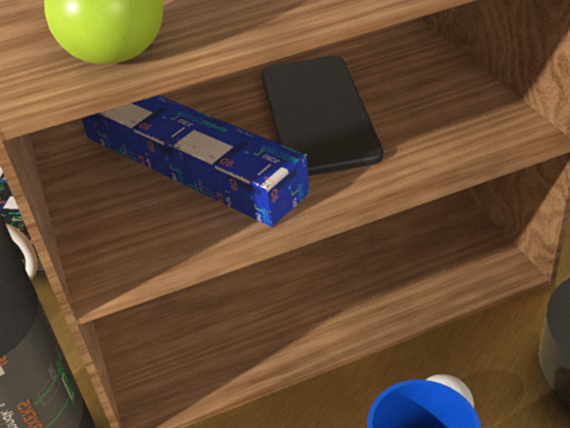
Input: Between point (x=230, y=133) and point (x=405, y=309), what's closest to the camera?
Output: point (x=230, y=133)
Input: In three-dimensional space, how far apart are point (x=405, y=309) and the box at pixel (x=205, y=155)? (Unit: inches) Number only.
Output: 9.3
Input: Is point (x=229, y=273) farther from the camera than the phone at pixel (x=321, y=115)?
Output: yes
